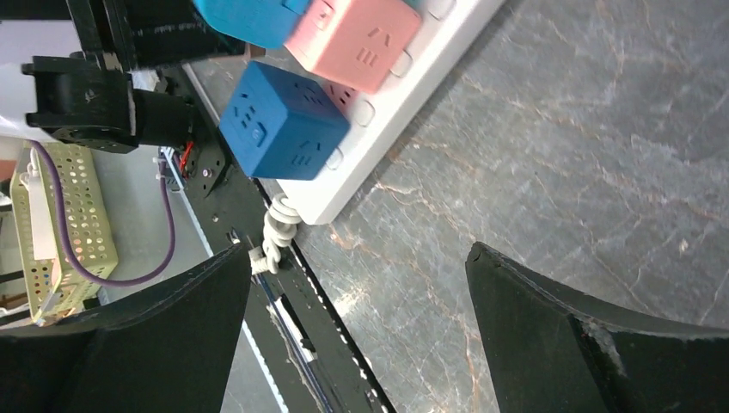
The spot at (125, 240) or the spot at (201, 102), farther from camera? The spot at (125, 240)
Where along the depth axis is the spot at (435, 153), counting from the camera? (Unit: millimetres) 264 millimeters
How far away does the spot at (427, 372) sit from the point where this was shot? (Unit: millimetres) 275 millimeters
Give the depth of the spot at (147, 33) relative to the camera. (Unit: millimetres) 231 millimeters
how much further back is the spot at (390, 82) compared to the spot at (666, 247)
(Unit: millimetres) 63 millimeters
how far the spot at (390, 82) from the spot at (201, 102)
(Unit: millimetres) 297 millimeters
